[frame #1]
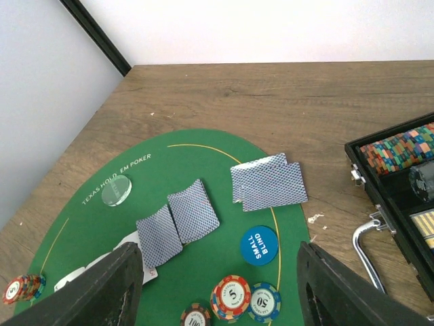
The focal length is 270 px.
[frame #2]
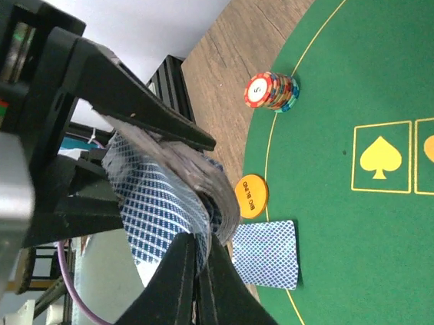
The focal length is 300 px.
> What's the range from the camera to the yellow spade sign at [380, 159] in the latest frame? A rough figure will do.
The depth is 24 cm.
